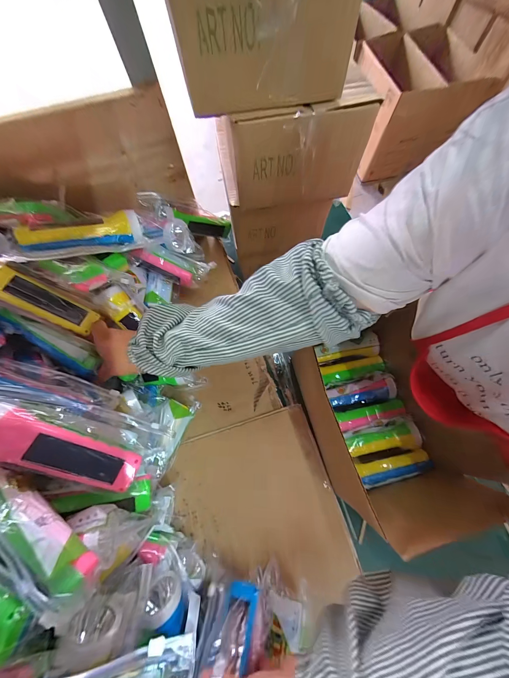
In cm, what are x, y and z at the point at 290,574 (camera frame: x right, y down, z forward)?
(5.6, 36.8, 36.4)

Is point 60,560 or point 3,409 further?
point 3,409

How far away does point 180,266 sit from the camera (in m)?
0.453

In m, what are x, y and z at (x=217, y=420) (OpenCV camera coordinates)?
(-0.075, 0.163, 0.465)

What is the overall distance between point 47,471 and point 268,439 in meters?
0.326

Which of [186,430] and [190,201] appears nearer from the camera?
[186,430]

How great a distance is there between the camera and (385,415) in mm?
422

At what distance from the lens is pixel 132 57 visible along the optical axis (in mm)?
322

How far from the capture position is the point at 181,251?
45.8 cm

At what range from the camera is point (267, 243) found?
46.0cm

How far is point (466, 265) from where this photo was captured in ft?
0.574

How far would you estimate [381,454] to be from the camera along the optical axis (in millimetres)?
403

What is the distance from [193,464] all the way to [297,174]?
1.690 ft

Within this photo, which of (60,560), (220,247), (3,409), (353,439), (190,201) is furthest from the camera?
(220,247)

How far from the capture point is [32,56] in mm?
372

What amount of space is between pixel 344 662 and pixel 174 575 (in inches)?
9.06

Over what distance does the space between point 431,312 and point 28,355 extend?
0.524 m

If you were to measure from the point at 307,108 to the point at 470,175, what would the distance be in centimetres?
22.7

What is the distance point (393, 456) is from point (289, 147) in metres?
0.497

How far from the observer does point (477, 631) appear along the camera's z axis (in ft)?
0.643

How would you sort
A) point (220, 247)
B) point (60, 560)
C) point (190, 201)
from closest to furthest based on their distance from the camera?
point (60, 560) → point (190, 201) → point (220, 247)

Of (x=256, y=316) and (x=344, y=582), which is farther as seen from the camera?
(x=344, y=582)

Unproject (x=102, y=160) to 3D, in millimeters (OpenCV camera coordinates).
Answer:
(-261, -309, 401)
